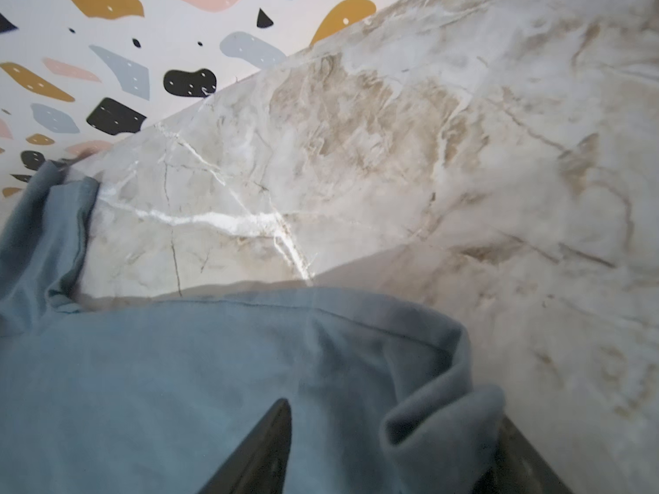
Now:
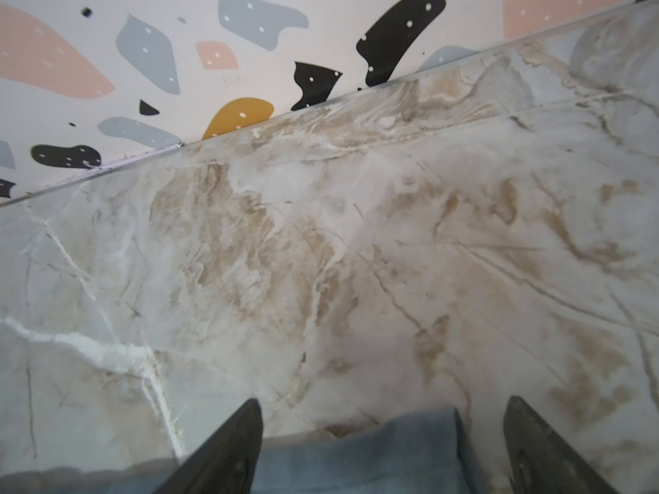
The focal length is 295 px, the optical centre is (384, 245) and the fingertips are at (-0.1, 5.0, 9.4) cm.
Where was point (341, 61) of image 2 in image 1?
out of view
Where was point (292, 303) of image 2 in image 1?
[417, 153]
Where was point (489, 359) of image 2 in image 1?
[651, 164]
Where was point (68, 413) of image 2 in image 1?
[209, 273]
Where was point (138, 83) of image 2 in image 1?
out of view
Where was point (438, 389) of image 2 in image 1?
[590, 200]
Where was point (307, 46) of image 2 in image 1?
out of view
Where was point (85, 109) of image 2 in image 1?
[212, 24]
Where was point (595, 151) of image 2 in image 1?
out of view
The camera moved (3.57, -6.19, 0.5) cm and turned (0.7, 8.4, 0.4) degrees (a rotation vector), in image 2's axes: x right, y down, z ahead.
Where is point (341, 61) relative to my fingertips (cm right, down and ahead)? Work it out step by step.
In image 1: out of view, so can't triangulate
Depth by eye ≈ 16.3 cm
Right of the camera ≈ -2.4 cm
Down from the camera ≈ -9.5 cm
From the fingertips = (right, down, depth) - fingertips = (-2.4, -9.5, 16.3) - (-0.1, 5.0, 9.4) = (-2.3, -14.5, 6.9) cm
If I closed now, would that point be between the fingertips? no
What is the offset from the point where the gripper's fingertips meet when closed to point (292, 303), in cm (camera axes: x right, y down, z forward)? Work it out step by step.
In image 1: (417, 153)
Lens distortion: small
Corrected for the turn = (417, 153) rotated by (-0.7, -8.4, -0.4) degrees = (373, 157)
Shift in y = 157 - 303 = -146 px
Pixels from centre = 157 - 245 = -88 px
Depth = (focal length · move down - pixels from centre · move ahead) / shift = (295 · (-6.19) - (-88) · 0.5) / (-146) = (-1826.05 - (-44)) / (-146) = -1782.05 / (-146) = 12.2 cm
Right of the camera = (x - centre x) · depth / focal length = (292 - 384) · 12.2 / 295 = -3.8 cm
Down from the camera = (y - centre y) · depth / focal length = (303 - 245) · 12.2 / 295 = 2.4 cm
From the fingertips = (right, down, depth) - fingertips = (-3.8, 2.4, 12.2) - (-0.1, 5.0, 9.4) = (-3.7, -2.6, 2.8) cm
If I closed now, would that point be between the fingertips? no
